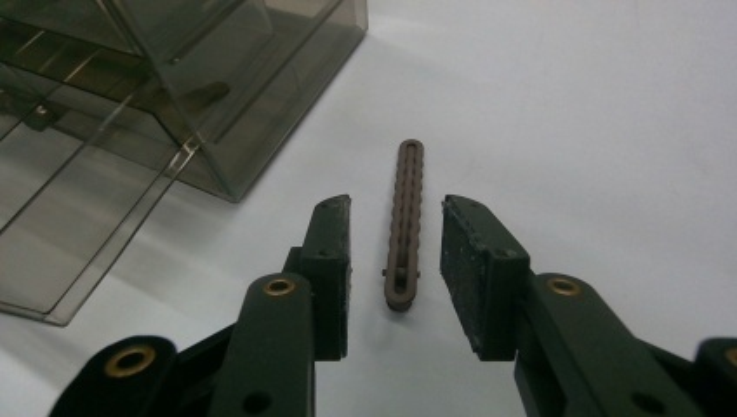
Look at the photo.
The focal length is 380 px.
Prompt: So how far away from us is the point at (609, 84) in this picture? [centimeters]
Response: 18.8 cm

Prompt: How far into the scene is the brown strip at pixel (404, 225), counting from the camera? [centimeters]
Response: 14.5 cm

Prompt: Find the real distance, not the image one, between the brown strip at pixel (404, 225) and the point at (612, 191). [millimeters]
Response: 89 mm

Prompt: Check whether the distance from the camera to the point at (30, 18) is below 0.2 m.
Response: Yes

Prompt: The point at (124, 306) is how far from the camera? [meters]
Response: 0.142 m

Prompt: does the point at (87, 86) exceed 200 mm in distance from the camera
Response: No

